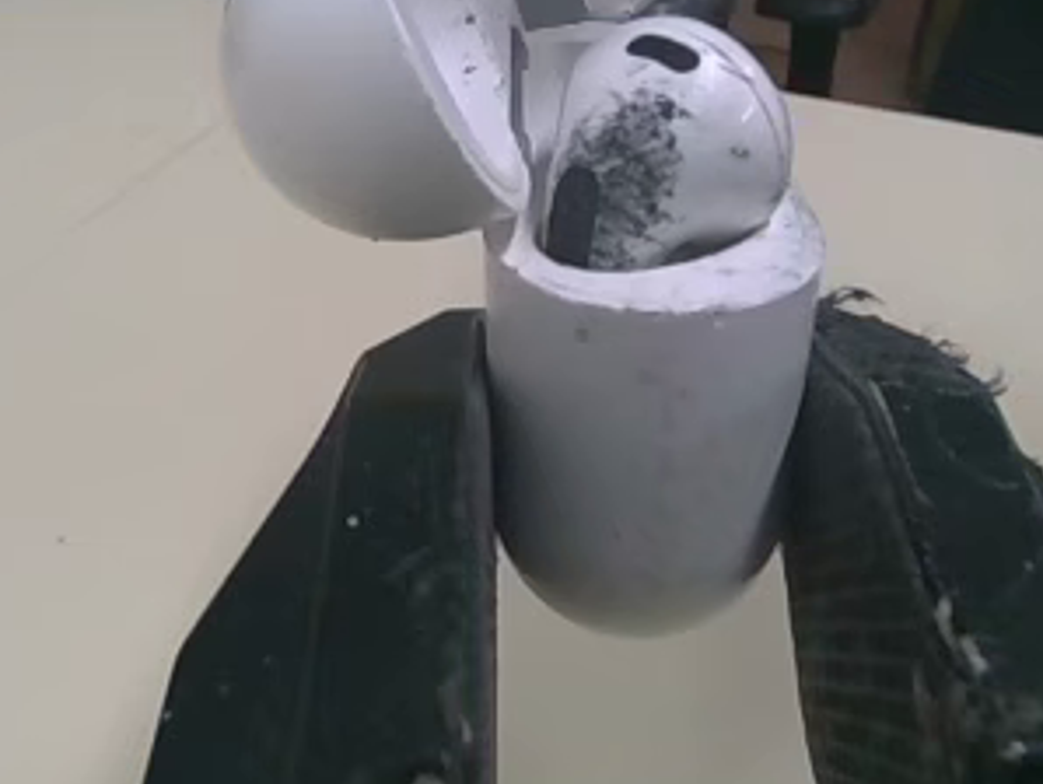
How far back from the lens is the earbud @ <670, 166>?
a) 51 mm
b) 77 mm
b
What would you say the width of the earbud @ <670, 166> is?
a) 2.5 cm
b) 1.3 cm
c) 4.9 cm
b
